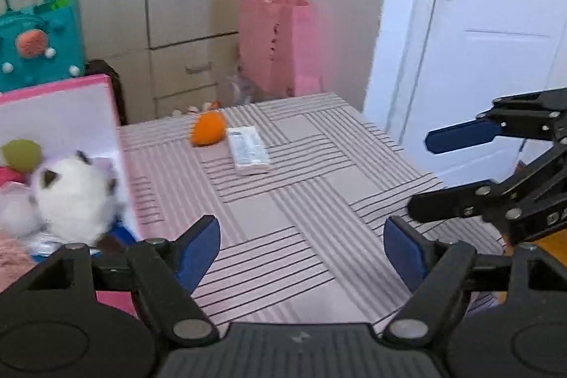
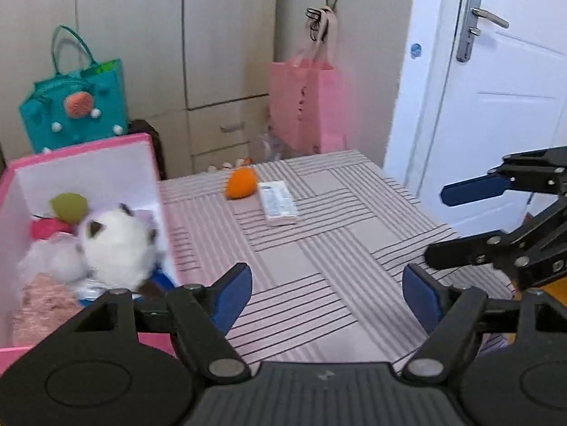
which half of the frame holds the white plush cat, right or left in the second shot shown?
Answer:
Left
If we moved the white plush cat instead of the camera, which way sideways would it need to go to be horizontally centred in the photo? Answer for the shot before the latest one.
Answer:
Right
